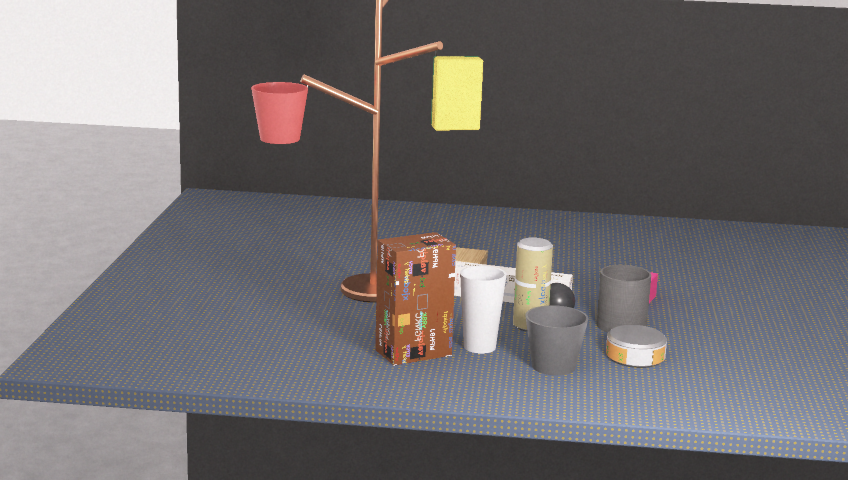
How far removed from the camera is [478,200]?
2.699 meters

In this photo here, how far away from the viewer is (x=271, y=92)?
2.123 metres

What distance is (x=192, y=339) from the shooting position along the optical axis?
201.3 centimetres

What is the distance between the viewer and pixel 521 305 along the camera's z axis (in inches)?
81.52

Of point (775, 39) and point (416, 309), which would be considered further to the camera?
point (775, 39)

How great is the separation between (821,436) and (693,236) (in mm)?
826

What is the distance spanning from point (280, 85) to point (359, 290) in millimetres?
343

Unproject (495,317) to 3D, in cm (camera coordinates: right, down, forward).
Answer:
(10.2, 11.1, 198.3)

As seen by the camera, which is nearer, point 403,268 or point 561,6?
point 403,268

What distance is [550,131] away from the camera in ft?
8.668

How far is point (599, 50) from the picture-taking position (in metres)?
2.585

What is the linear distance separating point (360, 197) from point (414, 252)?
832 mm

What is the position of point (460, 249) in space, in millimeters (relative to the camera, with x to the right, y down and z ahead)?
(61, 16, 2338)

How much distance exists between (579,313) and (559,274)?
0.239 metres

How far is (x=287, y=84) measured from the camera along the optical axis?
2124 mm

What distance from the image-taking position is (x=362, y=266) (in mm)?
2340
